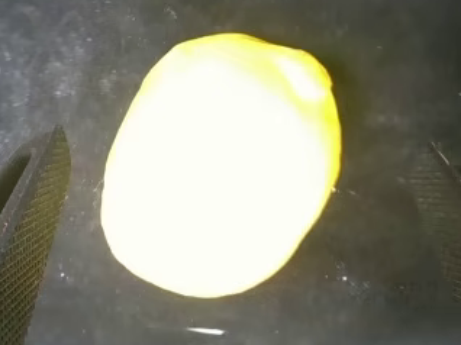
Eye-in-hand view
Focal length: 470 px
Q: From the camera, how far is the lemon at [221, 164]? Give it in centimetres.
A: The depth is 11.2 centimetres.
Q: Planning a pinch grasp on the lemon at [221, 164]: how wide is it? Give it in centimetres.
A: About 5.6 centimetres, judging by the image.
